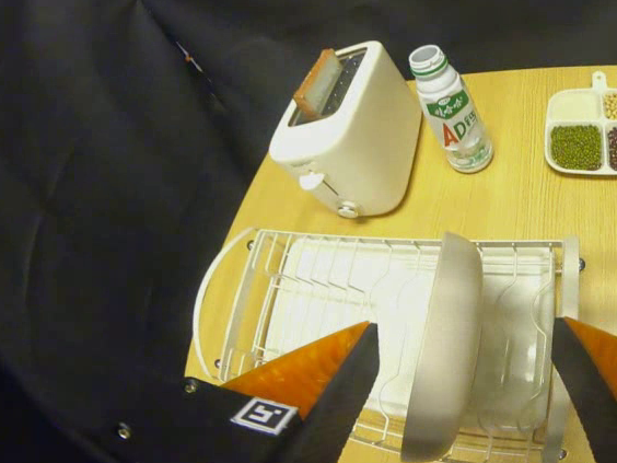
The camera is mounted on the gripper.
**Question:** the spot at column 562, row 57 further from lens than the spot at column 316, row 37
**Answer:** Nope.

**Question:** the spot at column 527, row 356 further from lens than the spot at column 543, row 32
**Answer:** Nope.

**Question:** the spot at column 184, row 102 further from lens than the spot at column 516, row 94
**Answer:** Yep.

**Question:** Range to the spot at column 508, row 275, in inches?
**Answer:** About 12.5 inches.

